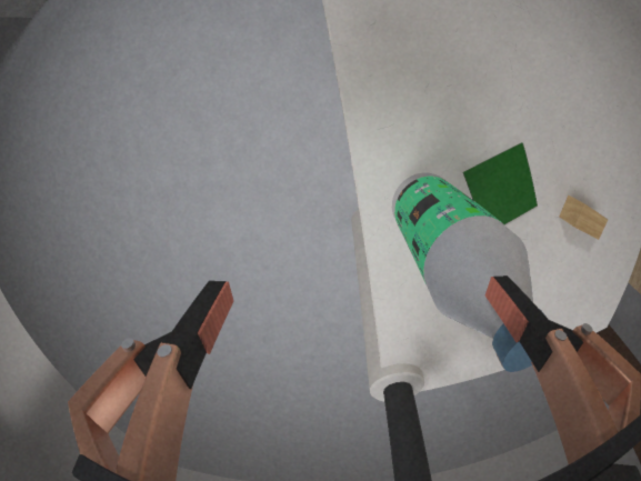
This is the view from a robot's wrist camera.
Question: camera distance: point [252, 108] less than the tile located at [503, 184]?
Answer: No.

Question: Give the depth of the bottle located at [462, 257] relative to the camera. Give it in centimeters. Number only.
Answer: 12.3

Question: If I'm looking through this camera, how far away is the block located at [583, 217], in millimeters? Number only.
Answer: 205

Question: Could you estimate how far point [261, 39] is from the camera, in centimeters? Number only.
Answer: 71.1

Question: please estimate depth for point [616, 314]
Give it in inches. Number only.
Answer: 46.4

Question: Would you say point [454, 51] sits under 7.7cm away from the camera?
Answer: No.

